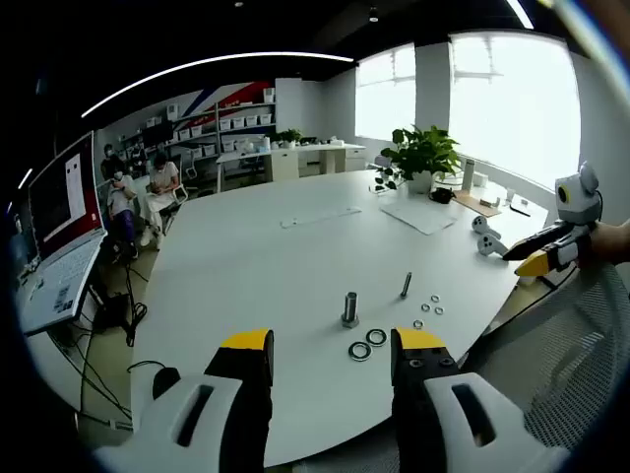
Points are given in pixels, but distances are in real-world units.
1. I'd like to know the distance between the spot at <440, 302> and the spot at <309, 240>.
38.1 centimetres
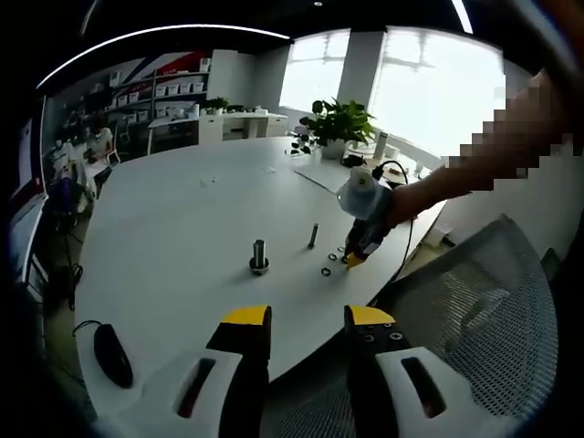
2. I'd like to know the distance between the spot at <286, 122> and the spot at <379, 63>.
218.7 centimetres
